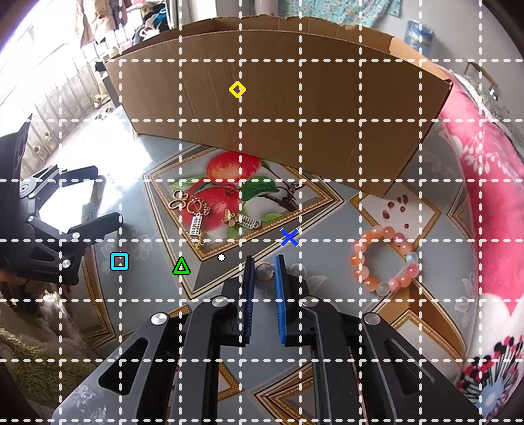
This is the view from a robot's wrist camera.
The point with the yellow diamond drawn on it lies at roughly 88 millimetres from the camera.
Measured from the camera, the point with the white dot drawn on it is 101 millimetres away.
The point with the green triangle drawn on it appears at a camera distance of 98 millimetres.
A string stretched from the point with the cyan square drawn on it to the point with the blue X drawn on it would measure 106 millimetres.
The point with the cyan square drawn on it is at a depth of 98 millimetres.
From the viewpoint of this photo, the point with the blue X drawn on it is 105 millimetres away.
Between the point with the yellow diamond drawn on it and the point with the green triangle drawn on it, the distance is 96 millimetres.
